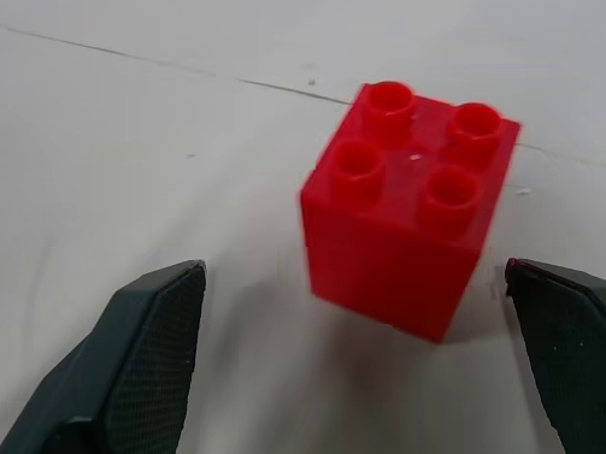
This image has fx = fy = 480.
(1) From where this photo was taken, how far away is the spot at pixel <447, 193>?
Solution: Depth: 7.6 cm.
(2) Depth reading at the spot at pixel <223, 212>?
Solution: That's 12.1 cm.
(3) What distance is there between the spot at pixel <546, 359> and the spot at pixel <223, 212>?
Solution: Somewhere around 7.8 cm.
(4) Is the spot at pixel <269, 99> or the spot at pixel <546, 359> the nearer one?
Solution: The spot at pixel <546, 359>.
